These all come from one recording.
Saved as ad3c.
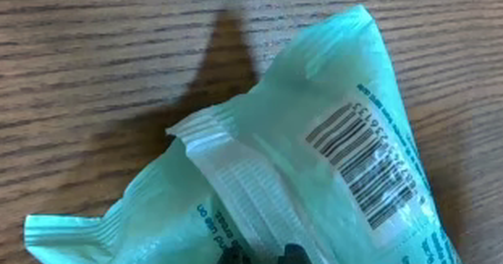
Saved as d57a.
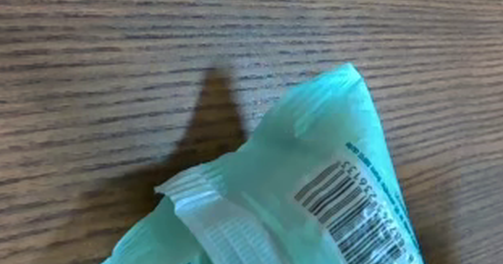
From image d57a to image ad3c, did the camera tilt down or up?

Down

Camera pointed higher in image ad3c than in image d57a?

No

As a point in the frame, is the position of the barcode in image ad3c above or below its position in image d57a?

Above

